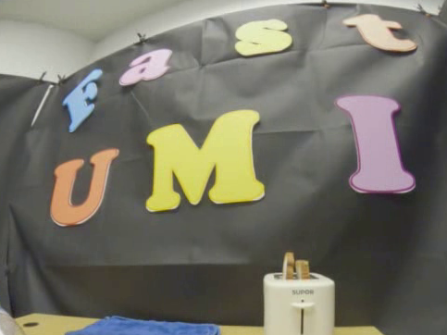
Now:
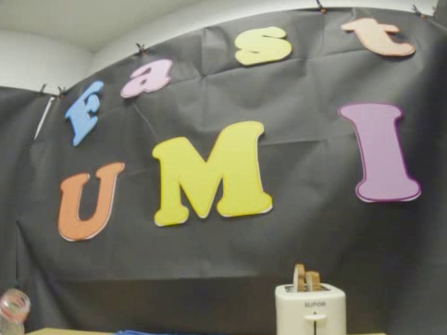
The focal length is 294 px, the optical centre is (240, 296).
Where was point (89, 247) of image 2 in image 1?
[80, 232]
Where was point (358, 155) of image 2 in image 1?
[353, 146]
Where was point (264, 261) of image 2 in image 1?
[254, 249]
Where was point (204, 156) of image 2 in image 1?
[199, 144]
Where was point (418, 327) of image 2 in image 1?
[409, 321]
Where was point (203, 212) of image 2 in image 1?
[194, 199]
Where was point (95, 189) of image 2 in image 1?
[89, 174]
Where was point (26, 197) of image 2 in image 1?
[20, 183]
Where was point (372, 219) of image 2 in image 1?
[365, 211]
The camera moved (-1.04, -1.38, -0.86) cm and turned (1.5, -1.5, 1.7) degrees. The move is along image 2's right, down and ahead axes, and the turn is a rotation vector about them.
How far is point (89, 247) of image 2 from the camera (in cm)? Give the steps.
In image 1: (80, 232)
Lens distortion: too large to triangulate
Depth ≈ 89.9 cm
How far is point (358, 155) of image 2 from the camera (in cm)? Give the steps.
In image 1: (353, 146)
Lens distortion: too large to triangulate
Depth ≈ 56.9 cm
